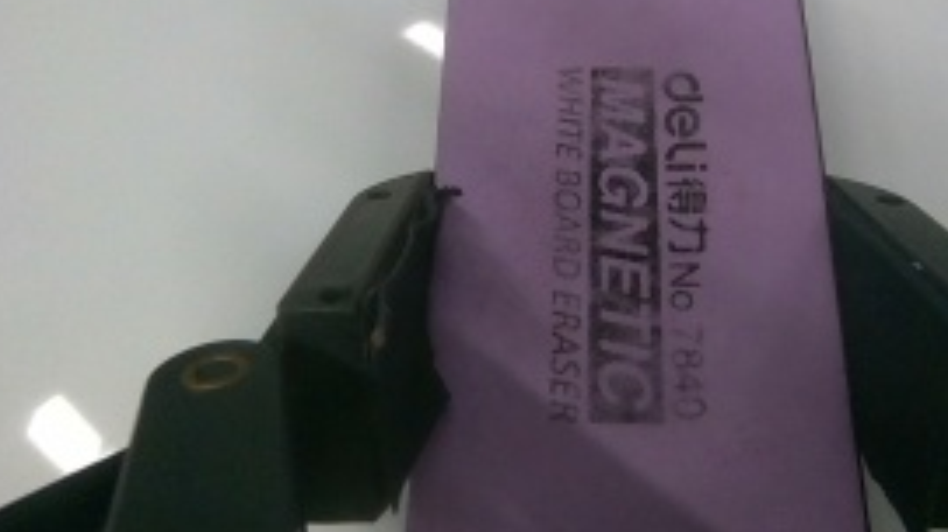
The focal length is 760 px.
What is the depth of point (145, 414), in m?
0.061
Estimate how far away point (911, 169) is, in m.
0.125
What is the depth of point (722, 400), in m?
0.078
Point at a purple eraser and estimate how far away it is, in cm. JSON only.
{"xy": [634, 484], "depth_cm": 7.6}
